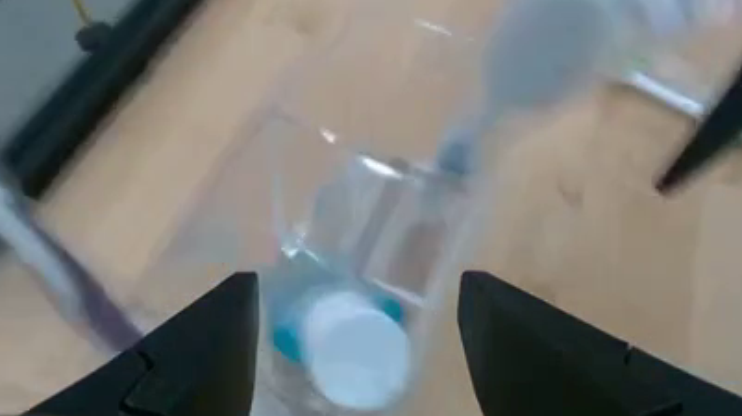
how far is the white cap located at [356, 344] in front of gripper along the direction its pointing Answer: 0.4 in
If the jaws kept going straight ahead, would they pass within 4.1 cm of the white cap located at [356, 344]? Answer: Yes
